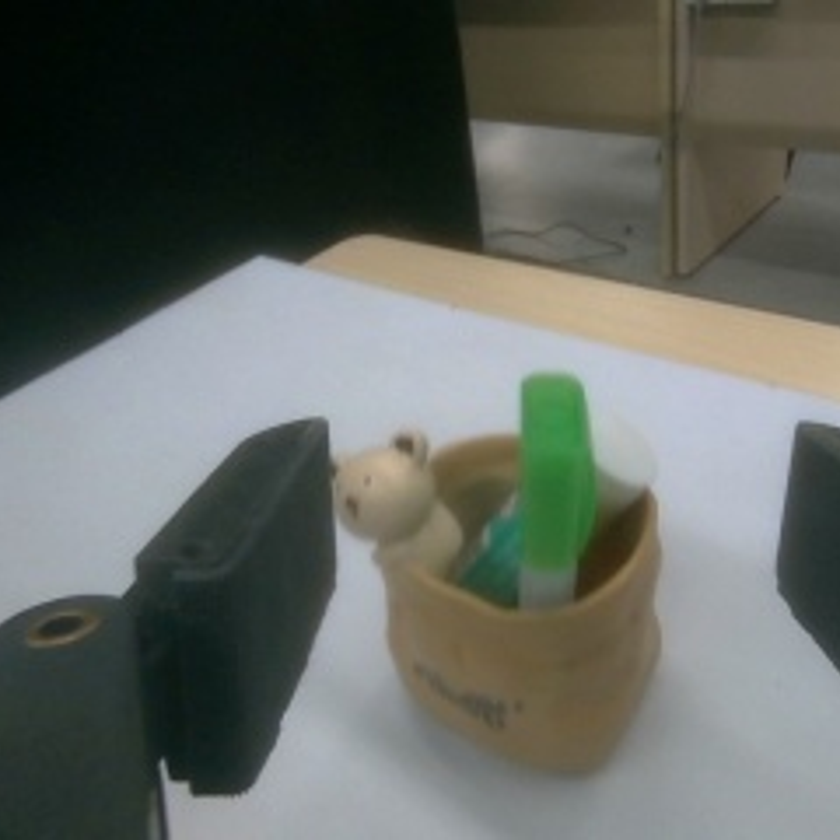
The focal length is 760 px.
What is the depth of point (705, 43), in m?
1.464
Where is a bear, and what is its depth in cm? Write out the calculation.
Location: (390, 505)
Edges: (371, 451), (416, 565)
Size in the image = sqrt((416 - 371)**2 + (565 - 451)**2) = 123 px
Physical size ~ 3.2 cm
Depth = focal length * physical size / size in the image = 760 * 3.2 / 123 = 19.8 cm
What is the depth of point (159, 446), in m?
0.392
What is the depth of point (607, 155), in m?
2.556
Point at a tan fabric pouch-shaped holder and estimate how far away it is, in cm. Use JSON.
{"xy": [530, 677], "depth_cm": 19.3}
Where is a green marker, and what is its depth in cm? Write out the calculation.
Location: (558, 491)
Edges: (519, 491), (593, 491)
Size in the image = 593 - 519 = 74 px
Physical size ~ 1.5 cm
Depth = focal length * physical size / size in the image = 760 * 1.5 / 74 = 15.4 cm
